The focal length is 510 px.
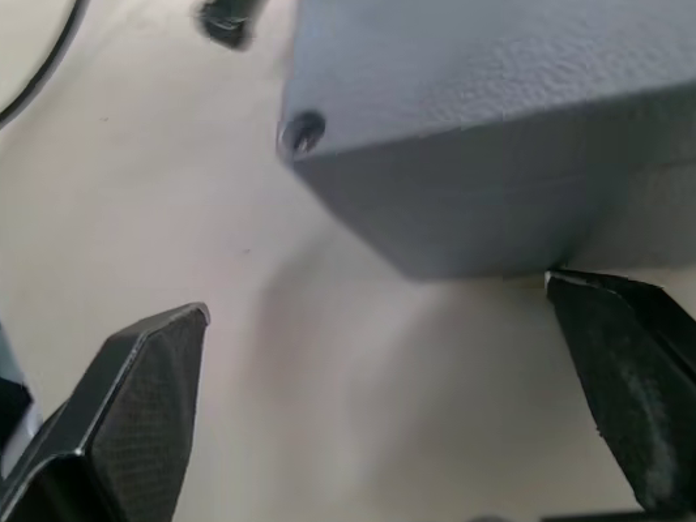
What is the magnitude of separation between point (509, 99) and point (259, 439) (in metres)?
0.092

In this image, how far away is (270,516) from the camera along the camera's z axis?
0.355ft

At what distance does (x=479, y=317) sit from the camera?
0.369 ft

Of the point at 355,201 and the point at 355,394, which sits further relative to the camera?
the point at 355,394

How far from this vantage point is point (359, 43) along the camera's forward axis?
76mm

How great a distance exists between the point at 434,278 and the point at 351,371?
0.029 meters

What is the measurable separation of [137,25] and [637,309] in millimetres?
220

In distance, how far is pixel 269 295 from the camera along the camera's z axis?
0.442 ft

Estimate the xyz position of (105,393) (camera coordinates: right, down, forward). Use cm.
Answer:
(-3.2, 1.8, 6.6)

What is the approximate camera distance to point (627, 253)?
0.317 ft

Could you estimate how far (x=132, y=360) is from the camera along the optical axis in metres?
0.072

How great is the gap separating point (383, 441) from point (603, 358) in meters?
0.049

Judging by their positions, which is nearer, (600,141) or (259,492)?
(600,141)

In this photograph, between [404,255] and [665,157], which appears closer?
[665,157]

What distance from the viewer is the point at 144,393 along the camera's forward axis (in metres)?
0.073

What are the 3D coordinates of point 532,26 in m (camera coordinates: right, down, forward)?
(0.023, -0.030, 0.065)

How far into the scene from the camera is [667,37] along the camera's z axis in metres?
0.058

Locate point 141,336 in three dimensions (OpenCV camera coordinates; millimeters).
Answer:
(-32, 12, 78)

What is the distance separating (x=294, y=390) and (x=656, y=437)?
0.247ft

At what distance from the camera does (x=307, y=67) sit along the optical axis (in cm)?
7.9

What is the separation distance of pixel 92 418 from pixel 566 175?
7.1 centimetres
